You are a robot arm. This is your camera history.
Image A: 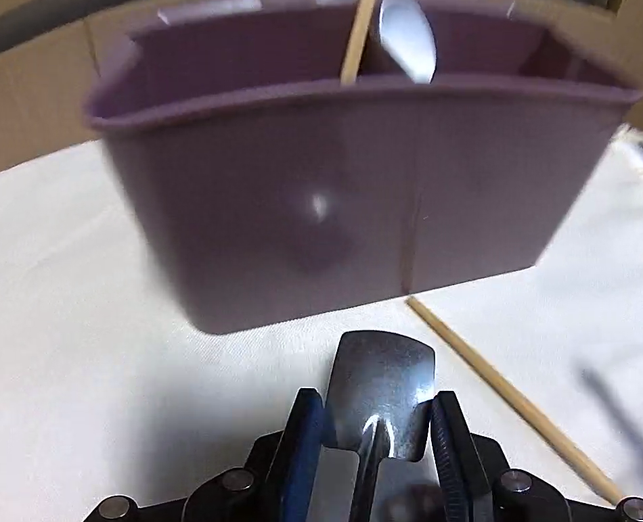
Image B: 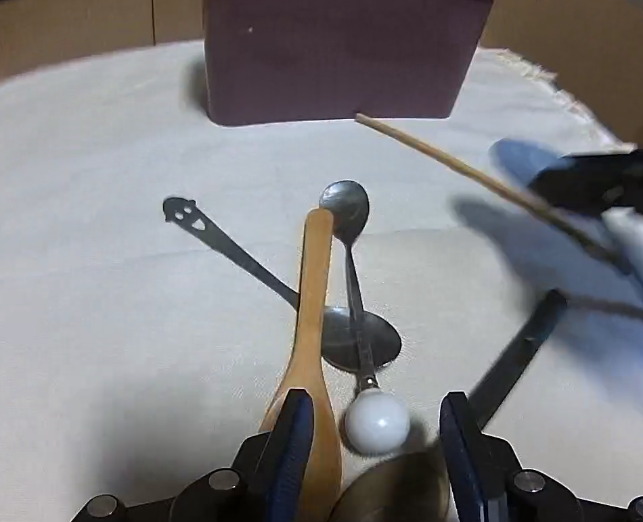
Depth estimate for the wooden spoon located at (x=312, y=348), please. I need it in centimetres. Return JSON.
{"answer_cm": 15.3}

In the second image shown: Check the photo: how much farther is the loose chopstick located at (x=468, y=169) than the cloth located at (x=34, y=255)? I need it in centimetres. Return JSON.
{"answer_cm": 6.7}

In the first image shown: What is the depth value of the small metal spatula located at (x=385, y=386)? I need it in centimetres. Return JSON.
{"answer_cm": 12.3}

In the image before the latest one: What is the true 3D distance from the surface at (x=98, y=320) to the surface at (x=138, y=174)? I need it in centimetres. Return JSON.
{"answer_cm": 10.2}

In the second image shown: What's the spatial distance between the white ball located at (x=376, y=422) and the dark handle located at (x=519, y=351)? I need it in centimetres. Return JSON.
{"answer_cm": 7.7}

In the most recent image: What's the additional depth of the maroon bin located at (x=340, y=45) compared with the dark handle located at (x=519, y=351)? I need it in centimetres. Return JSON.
{"answer_cm": 6.6}

